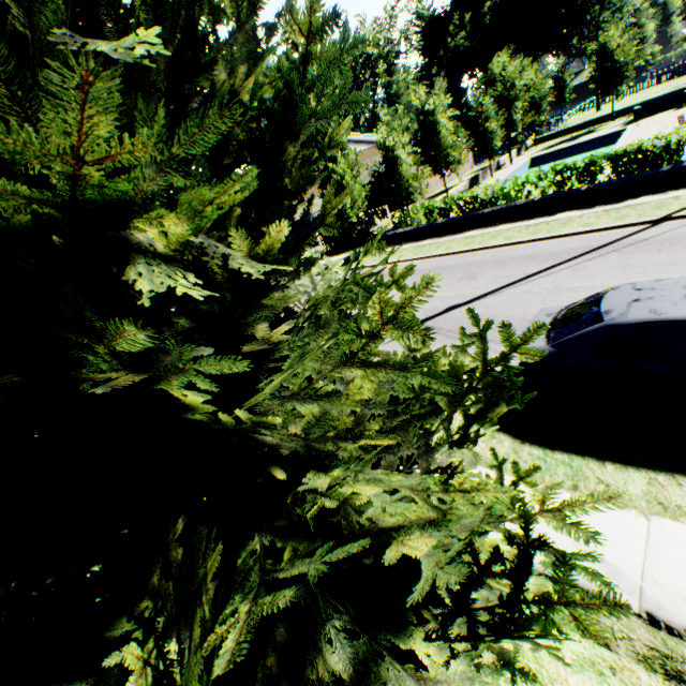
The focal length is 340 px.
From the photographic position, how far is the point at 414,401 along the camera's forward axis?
2.33 m

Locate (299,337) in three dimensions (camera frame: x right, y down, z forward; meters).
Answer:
(-0.32, -0.04, 2.55)

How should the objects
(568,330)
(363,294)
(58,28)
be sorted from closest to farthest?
(58,28)
(363,294)
(568,330)

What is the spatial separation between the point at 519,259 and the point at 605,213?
13.0ft

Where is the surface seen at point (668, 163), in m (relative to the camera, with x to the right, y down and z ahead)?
(11.94, -6.59, 12.59)

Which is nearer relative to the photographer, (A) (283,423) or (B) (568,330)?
(A) (283,423)

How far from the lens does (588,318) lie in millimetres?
5059

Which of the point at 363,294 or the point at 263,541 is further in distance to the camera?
the point at 363,294

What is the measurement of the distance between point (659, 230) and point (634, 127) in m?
26.3

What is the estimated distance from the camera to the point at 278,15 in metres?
1.82

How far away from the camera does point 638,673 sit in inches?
117

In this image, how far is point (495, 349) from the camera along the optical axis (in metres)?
7.89

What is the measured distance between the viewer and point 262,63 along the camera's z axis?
2.05 m

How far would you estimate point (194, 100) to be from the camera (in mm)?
1875

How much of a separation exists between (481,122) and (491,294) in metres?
25.5

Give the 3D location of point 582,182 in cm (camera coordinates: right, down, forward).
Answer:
(1012, -677, 1449)

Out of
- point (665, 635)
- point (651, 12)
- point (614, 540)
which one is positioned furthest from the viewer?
point (651, 12)

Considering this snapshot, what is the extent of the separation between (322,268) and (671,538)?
4.73m

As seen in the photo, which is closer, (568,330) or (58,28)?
(58,28)

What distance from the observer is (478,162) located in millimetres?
48875

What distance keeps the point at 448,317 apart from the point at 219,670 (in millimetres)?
9936

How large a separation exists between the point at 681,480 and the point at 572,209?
13.9 m

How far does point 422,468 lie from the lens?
226cm
